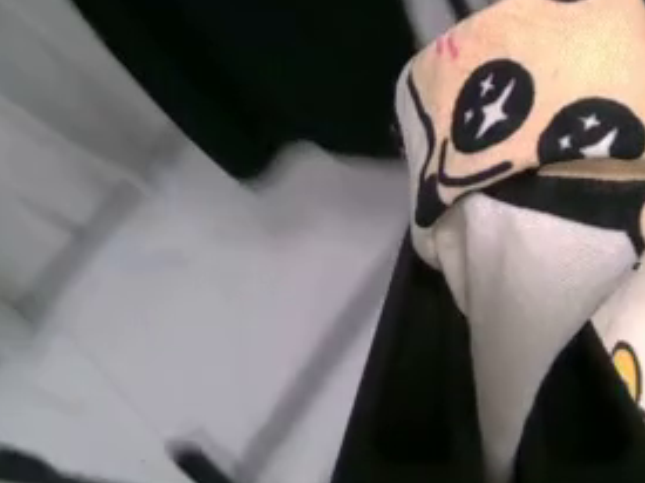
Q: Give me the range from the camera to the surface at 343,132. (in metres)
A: About 0.865 metres.
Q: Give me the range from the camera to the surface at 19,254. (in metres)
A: About 1.512 metres.
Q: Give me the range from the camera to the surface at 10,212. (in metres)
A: About 1.472 metres.
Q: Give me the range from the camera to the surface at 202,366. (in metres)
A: About 1.343 metres.
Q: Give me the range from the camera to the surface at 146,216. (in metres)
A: About 1.549 metres.
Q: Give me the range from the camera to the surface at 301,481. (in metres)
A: About 1.167 metres.
